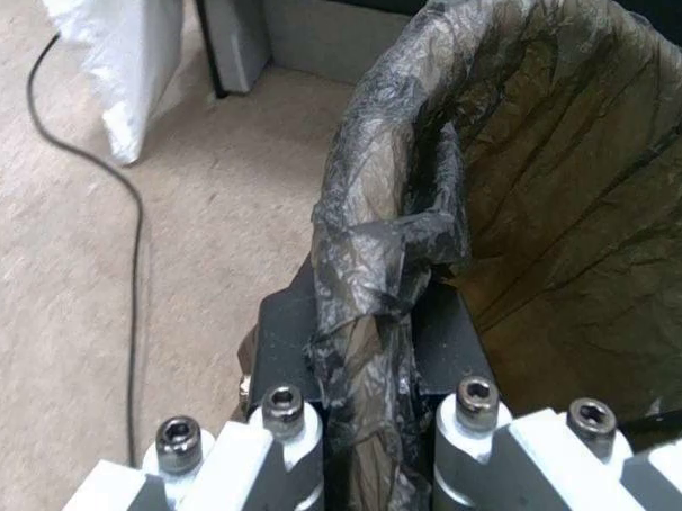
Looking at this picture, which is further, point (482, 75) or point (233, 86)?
point (233, 86)

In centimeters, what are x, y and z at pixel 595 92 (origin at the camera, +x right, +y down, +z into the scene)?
(8.2, -3.9, 17.9)

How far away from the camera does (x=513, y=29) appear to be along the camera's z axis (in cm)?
16.1

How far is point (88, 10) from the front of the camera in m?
0.769

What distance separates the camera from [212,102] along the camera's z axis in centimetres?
95.4

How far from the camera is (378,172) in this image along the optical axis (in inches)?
4.97

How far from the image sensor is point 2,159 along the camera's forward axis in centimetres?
92.3

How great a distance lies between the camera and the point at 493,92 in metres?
0.172

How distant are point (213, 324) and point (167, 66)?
37.1cm

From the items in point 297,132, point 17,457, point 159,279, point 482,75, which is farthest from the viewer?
point 297,132

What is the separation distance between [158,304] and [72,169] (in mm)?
313

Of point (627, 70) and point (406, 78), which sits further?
point (627, 70)

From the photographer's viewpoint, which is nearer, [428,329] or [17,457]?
[428,329]

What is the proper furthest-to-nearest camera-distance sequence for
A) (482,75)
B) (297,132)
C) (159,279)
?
1. (297,132)
2. (159,279)
3. (482,75)

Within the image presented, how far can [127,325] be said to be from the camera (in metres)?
0.702

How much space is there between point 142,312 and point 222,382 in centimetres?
15.2

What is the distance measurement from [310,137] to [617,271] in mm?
694

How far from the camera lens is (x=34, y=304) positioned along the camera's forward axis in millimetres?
733

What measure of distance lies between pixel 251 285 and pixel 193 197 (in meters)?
0.179

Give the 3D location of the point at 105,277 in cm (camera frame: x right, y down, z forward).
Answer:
(-33.1, 2.3, 75.0)

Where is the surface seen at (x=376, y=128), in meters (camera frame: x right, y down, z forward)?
(0.008, -0.023, 0.131)

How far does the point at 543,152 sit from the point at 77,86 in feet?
3.440

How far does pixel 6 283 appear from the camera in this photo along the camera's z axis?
758 mm
